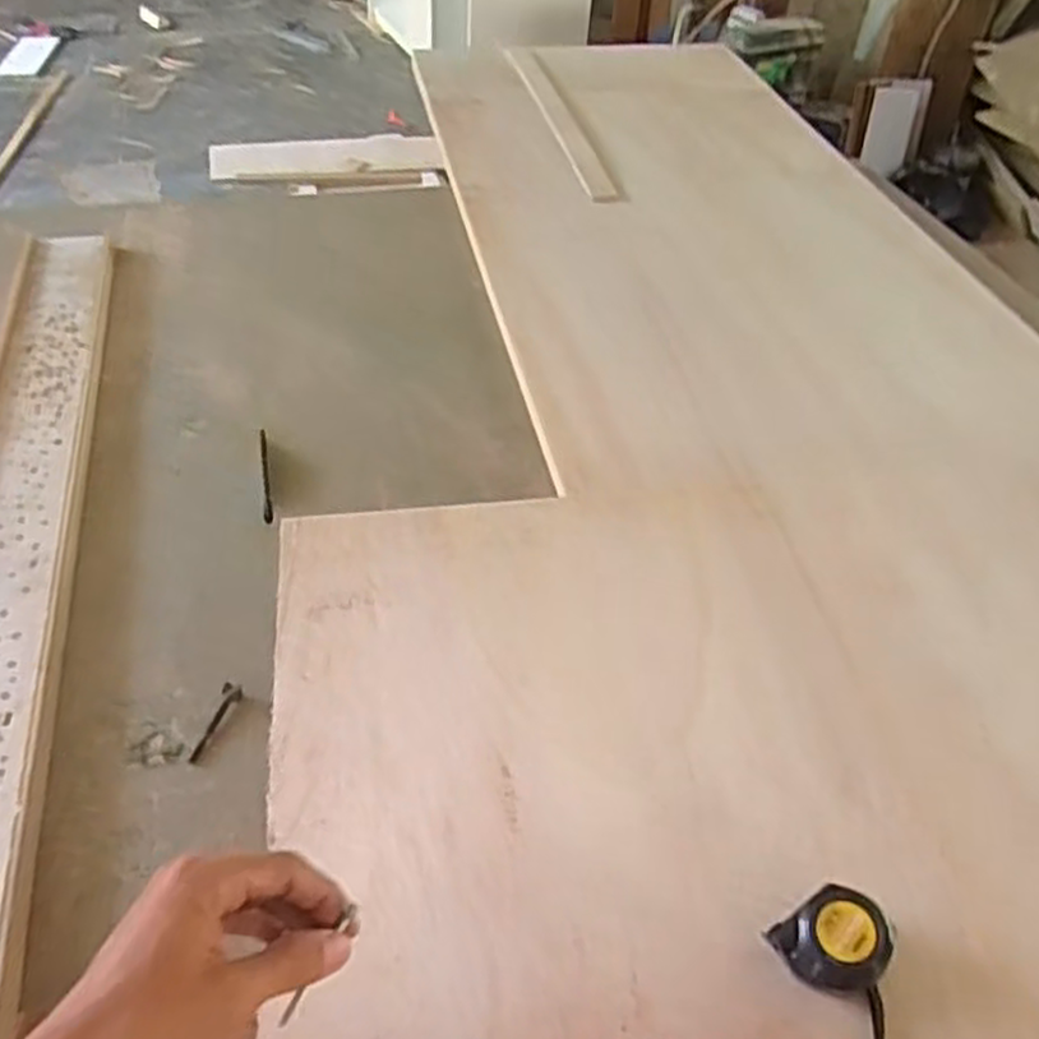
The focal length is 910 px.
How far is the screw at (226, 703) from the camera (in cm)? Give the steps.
Edge pixels: (233, 683), (194, 764)
Actual size ≈ 7.6 cm
Size in the image = √((233 - 194)² + (764 - 683)²) = 90 px
Distance from the camera = focal length × actual size / size in the image = 910 × 7.6 / 90 = 76.8 cm
